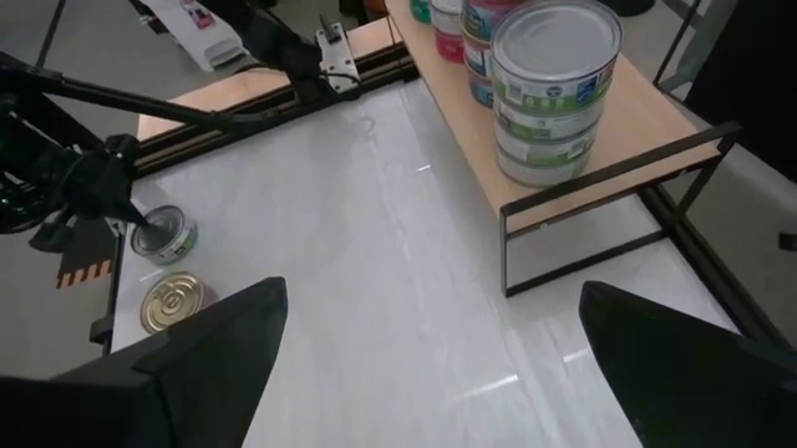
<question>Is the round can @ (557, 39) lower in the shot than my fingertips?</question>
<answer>no</answer>
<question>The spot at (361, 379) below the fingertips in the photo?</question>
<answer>yes</answer>
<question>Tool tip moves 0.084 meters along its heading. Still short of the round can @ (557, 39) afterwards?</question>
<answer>yes</answer>
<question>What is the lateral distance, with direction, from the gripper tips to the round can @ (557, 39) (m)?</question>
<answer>right: 0.097</answer>
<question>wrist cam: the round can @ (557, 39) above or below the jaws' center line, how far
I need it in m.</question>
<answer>up: 0.079</answer>
